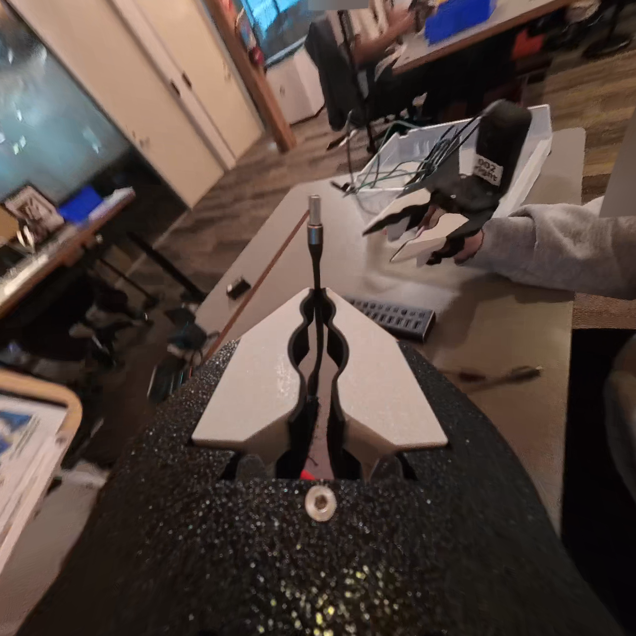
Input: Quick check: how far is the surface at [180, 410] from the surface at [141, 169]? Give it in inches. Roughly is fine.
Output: 176 inches
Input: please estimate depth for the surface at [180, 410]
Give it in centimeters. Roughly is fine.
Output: 7 centimeters
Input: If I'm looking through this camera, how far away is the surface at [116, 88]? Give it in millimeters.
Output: 3102 millimeters
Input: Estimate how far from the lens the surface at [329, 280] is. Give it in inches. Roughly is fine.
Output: 22 inches
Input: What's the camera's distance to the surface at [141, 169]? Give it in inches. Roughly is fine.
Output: 135 inches
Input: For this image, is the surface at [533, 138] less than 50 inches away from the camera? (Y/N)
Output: Y
